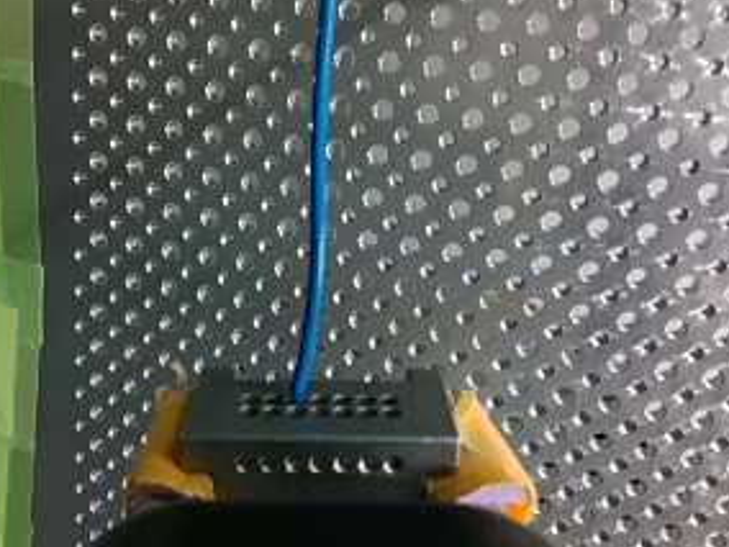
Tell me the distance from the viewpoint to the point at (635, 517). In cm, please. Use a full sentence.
From the viewpoint of this photo, the point at (635, 517) is 37.9 centimeters away.
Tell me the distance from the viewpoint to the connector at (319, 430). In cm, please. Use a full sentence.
From the viewpoint of this photo, the connector at (319, 430) is 11.5 centimeters away.
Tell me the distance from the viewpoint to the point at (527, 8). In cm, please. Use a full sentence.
From the viewpoint of this photo, the point at (527, 8) is 33.1 centimeters away.
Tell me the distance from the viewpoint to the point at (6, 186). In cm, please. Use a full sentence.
From the viewpoint of this photo, the point at (6, 186) is 39.4 centimeters away.
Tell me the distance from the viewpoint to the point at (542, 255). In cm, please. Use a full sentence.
From the viewpoint of this photo, the point at (542, 255) is 35.5 centimeters away.
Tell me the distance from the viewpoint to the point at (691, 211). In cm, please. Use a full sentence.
From the viewpoint of this photo, the point at (691, 211) is 34.0 centimeters away.
